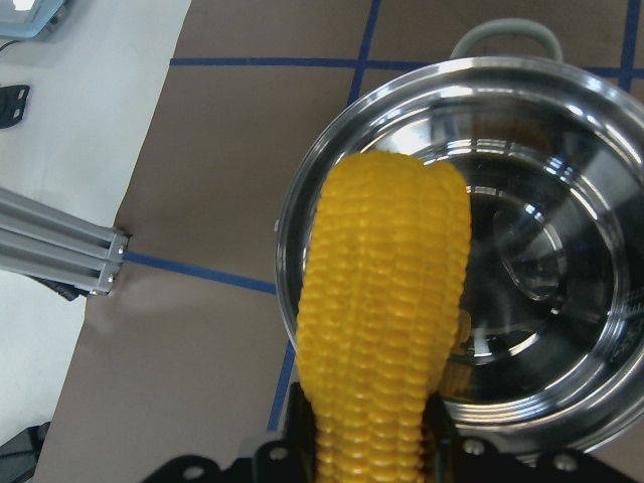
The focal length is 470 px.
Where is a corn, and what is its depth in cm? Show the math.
Position in the image: (387, 254)
Opposite edges: (299, 310), (455, 332)
Span in the image = sqrt((455 - 299)^2 + (332 - 310)^2) = 158 px
Real span ≈ 4.6 cm
Depth = focal length * real span / span in the image = 470 * 4.6 / 158 = 13.7 cm
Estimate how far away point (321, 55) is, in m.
0.496
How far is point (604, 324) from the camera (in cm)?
30.5
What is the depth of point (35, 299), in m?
0.614
